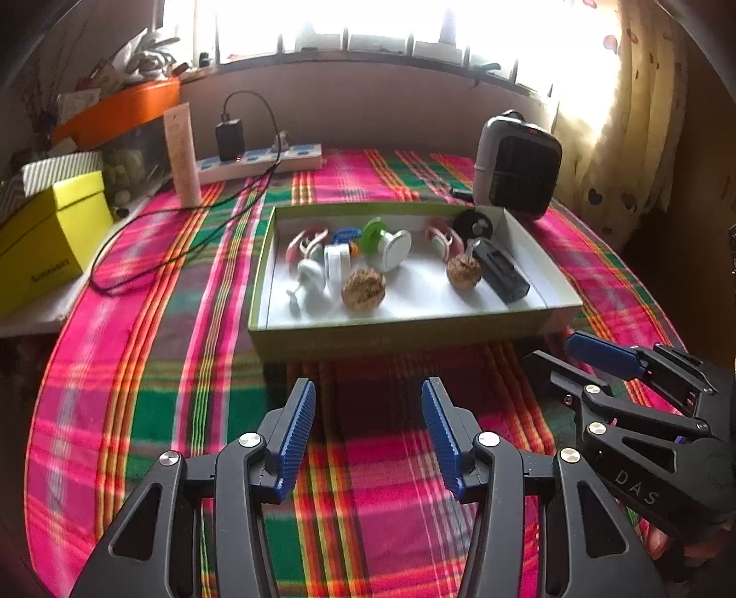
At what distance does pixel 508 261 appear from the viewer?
22.5cm

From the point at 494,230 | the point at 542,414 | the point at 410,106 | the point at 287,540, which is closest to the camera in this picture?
the point at 287,540

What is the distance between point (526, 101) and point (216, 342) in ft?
2.70

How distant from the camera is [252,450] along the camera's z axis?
0.07 meters

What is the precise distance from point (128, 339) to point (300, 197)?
0.830 ft

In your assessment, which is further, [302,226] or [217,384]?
[302,226]

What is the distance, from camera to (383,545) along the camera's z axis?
0.342 ft

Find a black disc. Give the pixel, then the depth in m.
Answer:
[474, 226], 0.255 m

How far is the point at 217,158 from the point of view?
392 millimetres

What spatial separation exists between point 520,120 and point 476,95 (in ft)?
1.18

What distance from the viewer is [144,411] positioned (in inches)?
5.36

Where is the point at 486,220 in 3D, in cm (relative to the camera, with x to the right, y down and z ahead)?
(12.1, -9.5, 26.2)

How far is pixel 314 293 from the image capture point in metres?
0.21

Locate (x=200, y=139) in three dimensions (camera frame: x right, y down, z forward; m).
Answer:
(-0.368, -0.381, 0.458)

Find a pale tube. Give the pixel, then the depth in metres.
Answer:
(182, 154), 0.258 metres

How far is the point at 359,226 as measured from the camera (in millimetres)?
265

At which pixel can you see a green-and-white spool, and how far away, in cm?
[389, 246], 21.5 cm

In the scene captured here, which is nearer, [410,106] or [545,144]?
[545,144]

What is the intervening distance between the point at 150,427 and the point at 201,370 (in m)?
0.06

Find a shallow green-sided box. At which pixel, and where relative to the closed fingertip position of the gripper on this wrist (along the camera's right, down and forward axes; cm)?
(400,334), offset (1.9, -2.2, 3.2)

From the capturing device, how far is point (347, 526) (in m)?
0.11

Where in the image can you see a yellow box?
(46, 239)
